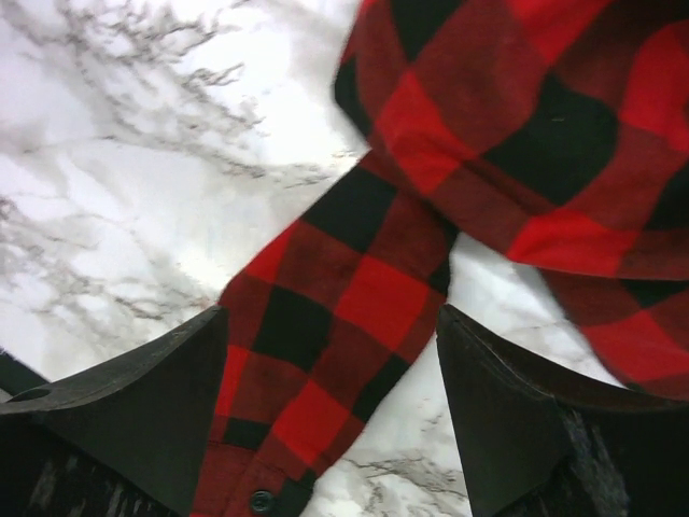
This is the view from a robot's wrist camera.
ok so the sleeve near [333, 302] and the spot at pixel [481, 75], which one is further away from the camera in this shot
sleeve near [333, 302]
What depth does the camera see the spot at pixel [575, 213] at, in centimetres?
16.0
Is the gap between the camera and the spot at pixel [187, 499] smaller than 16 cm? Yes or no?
Yes
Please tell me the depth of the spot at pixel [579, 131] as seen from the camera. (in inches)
5.4
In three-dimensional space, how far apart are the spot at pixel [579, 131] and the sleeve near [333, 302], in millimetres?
133
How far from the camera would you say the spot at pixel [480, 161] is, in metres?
0.148
